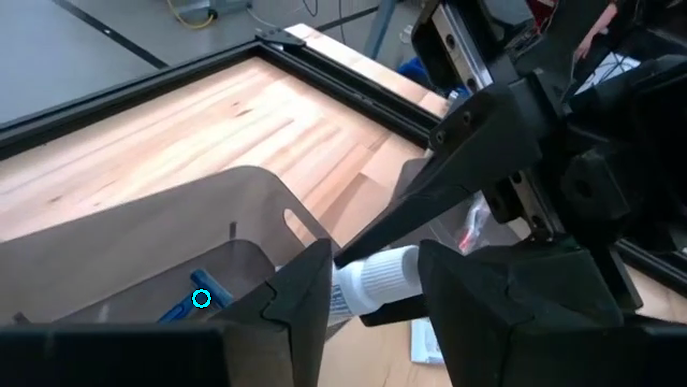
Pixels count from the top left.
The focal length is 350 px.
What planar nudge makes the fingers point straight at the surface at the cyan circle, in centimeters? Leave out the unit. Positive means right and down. [-11.6, +10.0]
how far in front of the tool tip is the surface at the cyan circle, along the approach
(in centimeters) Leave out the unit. 11.4
